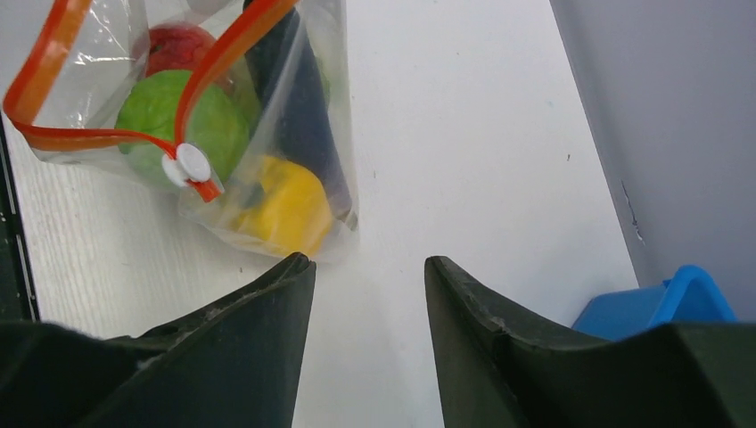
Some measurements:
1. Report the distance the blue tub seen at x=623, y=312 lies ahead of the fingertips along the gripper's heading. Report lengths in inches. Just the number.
4.6
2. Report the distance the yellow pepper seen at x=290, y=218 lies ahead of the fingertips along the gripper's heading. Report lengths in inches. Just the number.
3.3
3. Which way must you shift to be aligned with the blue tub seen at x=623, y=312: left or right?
right
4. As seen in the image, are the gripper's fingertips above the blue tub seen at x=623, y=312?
yes
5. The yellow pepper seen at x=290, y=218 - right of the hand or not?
no
